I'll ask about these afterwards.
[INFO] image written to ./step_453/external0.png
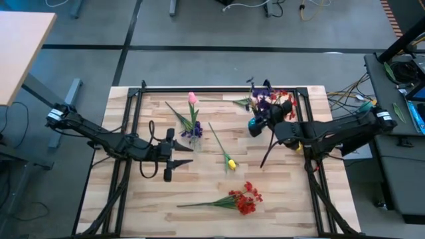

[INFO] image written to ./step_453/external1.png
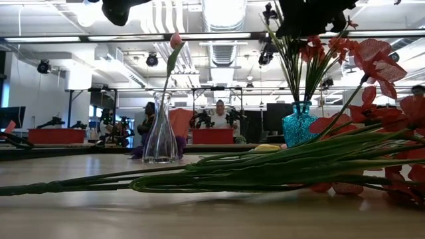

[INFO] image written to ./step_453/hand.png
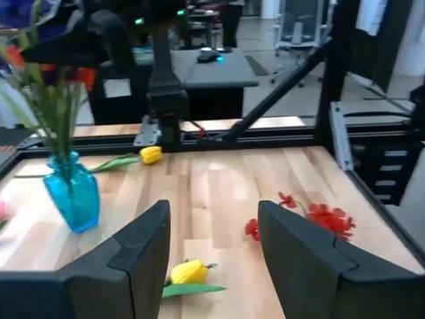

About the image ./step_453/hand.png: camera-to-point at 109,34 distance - 26.1 centimetres
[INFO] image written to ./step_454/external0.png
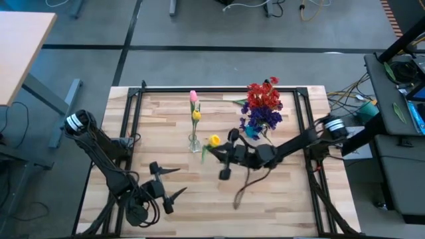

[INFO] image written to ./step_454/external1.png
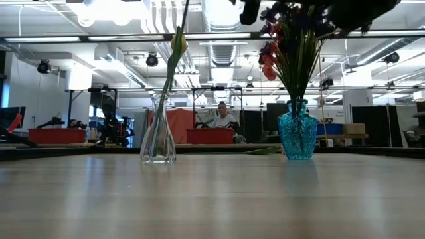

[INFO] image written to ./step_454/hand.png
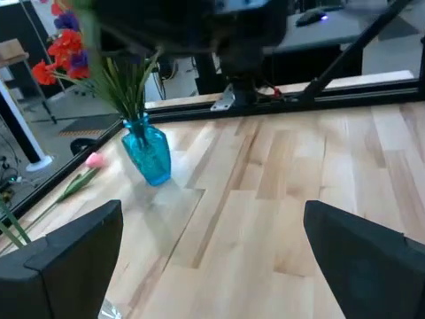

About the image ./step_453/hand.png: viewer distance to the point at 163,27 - 35.4 centimetres
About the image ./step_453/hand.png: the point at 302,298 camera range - 7.5 centimetres
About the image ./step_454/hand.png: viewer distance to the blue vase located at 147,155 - 50.3 centimetres
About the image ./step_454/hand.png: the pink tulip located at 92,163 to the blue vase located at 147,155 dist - 19.5 centimetres
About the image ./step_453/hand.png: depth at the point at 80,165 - 43.1 centimetres
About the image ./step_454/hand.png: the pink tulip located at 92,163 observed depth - 62.2 centimetres
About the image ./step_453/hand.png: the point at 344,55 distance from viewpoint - 59.6 centimetres
